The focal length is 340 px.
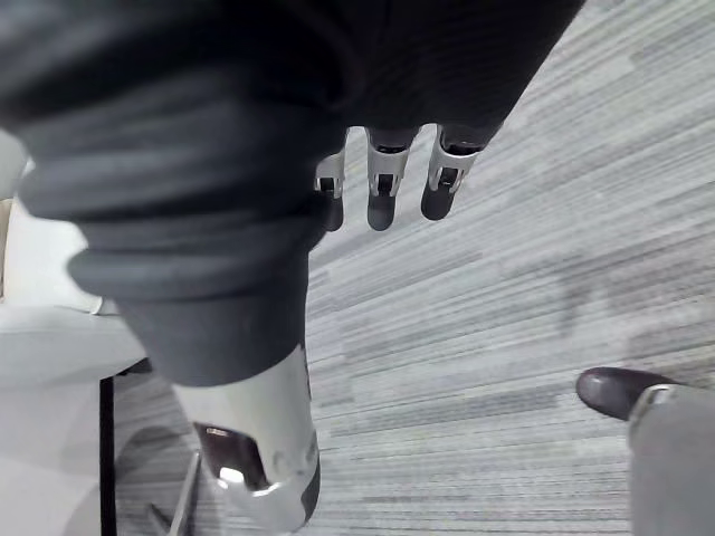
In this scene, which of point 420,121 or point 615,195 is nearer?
point 420,121

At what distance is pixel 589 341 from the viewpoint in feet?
1.589

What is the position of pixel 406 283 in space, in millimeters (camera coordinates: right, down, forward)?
(113, 1, 653)

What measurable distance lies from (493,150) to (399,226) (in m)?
0.211

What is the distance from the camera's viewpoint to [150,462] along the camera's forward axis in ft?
3.660

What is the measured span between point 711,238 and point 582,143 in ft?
0.698

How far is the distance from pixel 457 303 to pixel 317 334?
32.5cm

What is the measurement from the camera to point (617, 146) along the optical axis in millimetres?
496

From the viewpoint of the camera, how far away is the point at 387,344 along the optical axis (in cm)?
66.1

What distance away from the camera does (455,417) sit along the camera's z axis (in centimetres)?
57.4

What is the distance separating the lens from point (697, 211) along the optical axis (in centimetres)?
43.7

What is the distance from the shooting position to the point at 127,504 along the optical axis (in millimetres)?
1164

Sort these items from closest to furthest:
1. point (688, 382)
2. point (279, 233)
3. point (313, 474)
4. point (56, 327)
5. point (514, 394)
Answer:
1. point (279, 233)
2. point (313, 474)
3. point (688, 382)
4. point (514, 394)
5. point (56, 327)

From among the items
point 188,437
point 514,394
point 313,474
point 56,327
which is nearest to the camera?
point 313,474

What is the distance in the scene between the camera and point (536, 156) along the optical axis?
0.554m

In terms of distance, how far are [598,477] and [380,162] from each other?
0.559m

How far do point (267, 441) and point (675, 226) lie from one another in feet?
1.993

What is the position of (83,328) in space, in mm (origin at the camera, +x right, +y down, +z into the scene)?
(-549, 96, 699)

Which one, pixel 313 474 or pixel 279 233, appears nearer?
pixel 279 233

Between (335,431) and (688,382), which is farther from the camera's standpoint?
(335,431)

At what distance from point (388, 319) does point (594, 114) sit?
47.5cm

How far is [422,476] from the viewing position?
1.944 ft

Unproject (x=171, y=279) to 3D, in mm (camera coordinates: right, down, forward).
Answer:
(-24, 0, 46)
